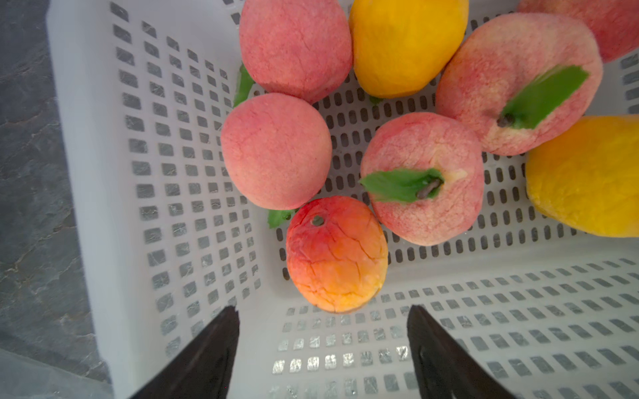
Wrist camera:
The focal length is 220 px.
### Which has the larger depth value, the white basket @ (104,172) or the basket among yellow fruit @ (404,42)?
The basket among yellow fruit, it's more distant.

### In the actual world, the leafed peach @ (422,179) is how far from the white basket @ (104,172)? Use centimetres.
Best guess: 14.8 centimetres.

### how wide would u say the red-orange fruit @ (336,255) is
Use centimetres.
Somewhere near 6.0 centimetres.

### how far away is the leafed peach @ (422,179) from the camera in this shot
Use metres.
I'd say 0.117 metres.

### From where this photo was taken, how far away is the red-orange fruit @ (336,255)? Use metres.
Close to 0.117 metres.

